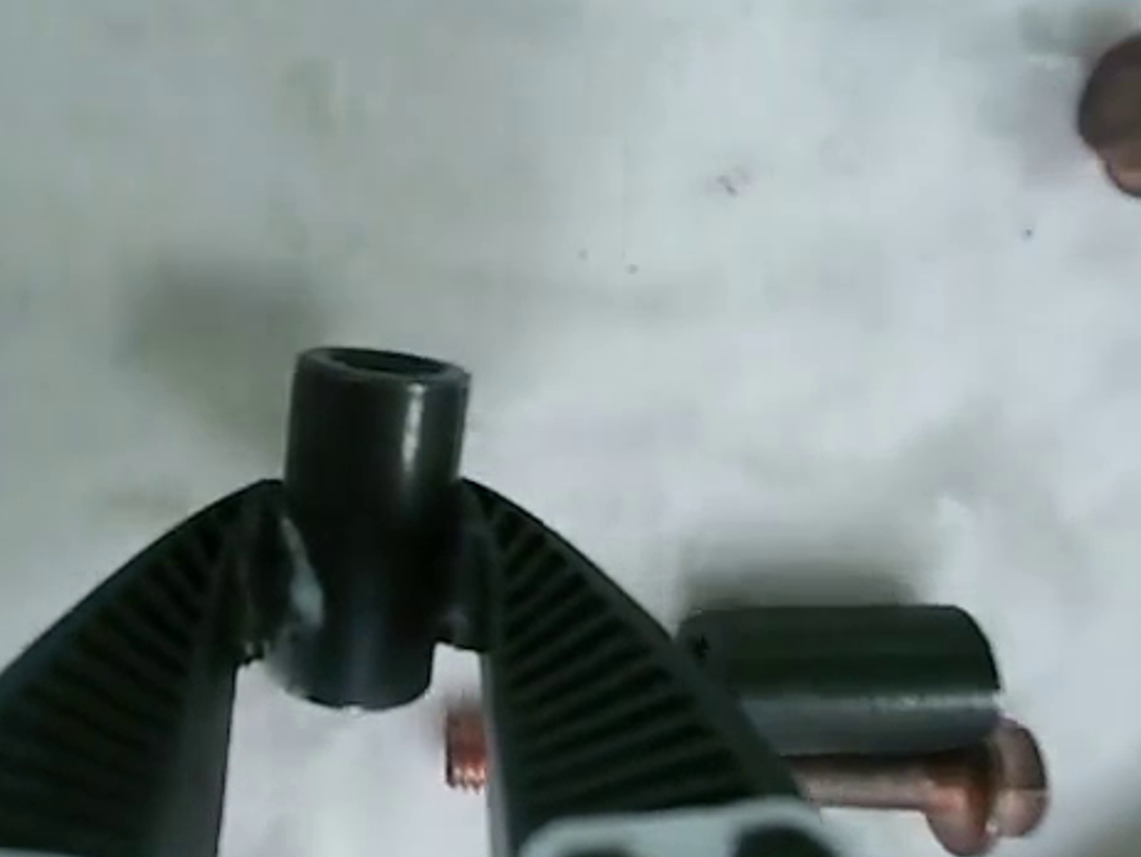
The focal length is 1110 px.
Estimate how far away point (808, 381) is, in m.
0.133
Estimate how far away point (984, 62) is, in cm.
12.5
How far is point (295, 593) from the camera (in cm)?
11.9
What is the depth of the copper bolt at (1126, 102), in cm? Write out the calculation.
Real size ≈ 1.7 cm
Edges: (1126, 38), (1126, 191)
Apparent size = 191 − 38 = 153 px
Depth = focal length × real size / apparent size = 1110 × 1.7 / 153 = 12.3 cm
